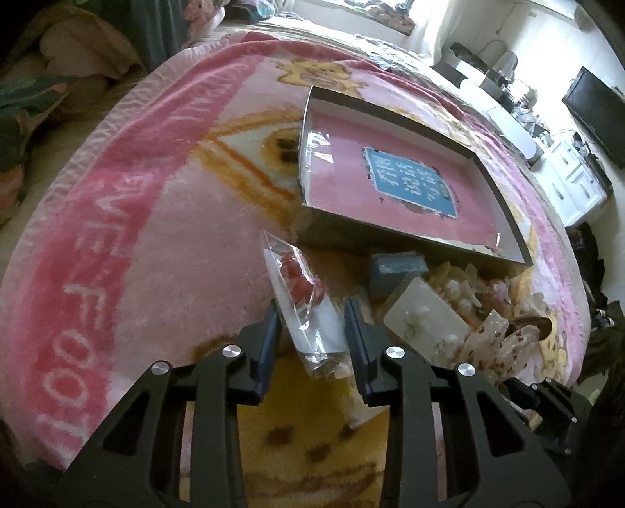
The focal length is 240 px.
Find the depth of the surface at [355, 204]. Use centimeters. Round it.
Somewhere near 21 centimeters.
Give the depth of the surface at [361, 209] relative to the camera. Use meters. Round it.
Roughly 0.21 meters from the viewpoint.
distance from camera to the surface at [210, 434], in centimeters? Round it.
It's about 4 centimeters away.
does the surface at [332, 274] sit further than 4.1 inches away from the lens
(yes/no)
Yes.
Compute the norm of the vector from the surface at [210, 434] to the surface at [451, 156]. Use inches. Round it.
17 inches
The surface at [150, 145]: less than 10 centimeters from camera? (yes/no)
No.
